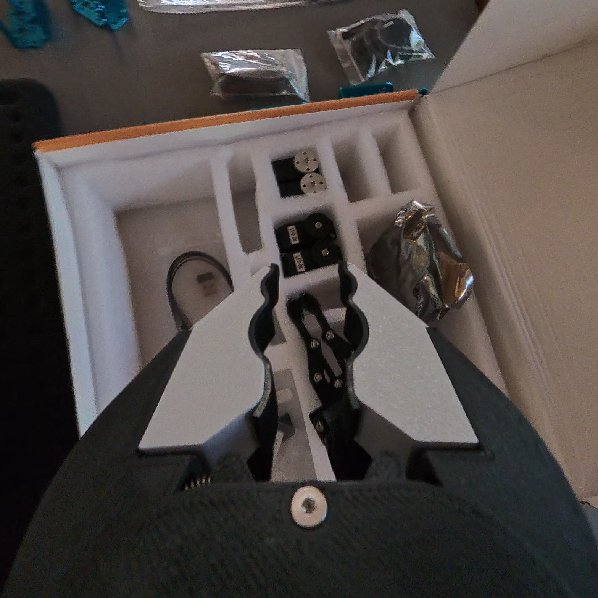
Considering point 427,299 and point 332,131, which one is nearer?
point 427,299

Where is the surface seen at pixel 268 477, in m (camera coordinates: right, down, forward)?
(-0.024, 0.145, 0.255)

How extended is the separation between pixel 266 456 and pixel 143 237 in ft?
0.72

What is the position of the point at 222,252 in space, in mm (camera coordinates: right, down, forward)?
(-70, -43, 288)

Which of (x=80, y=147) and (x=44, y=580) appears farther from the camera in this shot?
(x=80, y=147)

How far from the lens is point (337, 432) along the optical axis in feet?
0.64

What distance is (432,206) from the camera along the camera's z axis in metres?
0.23

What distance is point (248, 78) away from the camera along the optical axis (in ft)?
1.02

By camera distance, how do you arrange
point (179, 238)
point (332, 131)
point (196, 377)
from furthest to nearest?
point (179, 238) → point (332, 131) → point (196, 377)

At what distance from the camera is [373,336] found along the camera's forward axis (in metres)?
0.09

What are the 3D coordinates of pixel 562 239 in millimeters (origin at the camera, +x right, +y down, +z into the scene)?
(198, -44, 220)

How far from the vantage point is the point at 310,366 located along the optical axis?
21.2 cm

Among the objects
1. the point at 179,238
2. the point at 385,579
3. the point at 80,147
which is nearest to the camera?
the point at 385,579

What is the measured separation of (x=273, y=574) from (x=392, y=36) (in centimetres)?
45.4

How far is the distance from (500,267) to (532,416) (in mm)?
111

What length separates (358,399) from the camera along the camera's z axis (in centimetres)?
7.2

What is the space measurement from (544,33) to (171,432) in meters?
0.34

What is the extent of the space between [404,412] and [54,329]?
0.29m

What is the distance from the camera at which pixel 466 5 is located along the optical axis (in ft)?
1.24

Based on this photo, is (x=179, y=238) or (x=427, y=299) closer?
(x=427, y=299)

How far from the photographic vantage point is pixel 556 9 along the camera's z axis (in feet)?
0.66

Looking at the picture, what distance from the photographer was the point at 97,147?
0.730 ft

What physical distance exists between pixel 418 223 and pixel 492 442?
0.628 feet
